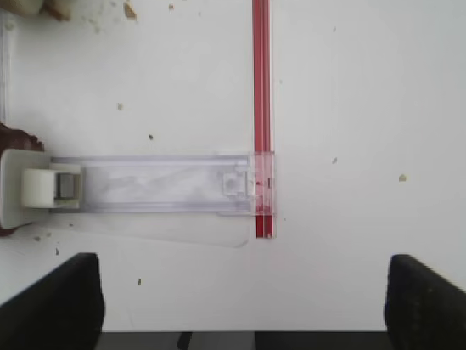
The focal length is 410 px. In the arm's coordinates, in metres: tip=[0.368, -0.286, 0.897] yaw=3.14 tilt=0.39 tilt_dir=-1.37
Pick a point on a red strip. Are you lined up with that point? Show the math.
Red strip: pixel (262, 109)
Going straight down, the gripper lands at: (261, 225)
Offset right in the picture ≈ 0.000 m
Offset up in the picture ≈ 0.072 m
Picture right, in the arm's axes = (cos(yaw), sin(yaw)) = (cos(3.14), sin(3.14)) = (-1.000, 0.002)
Picture up, in the arm's axes = (-sin(yaw), cos(yaw)) = (-0.002, -1.000)
Move = offset right × picture right + offset up × picture up = 0.000 × (-1.000, 0.002) + 0.072 × (-0.002, -1.000) = (0.000, -0.072) m
Goal = tip + move = (0.368, -0.286) + (0.000, -0.072) = (0.368, -0.358) m
Distance to move = √(0.000² + (-0.072)²) = 0.072 m
Lined up (within 0.02 m)? 0.072 ≥ 0.02, so no
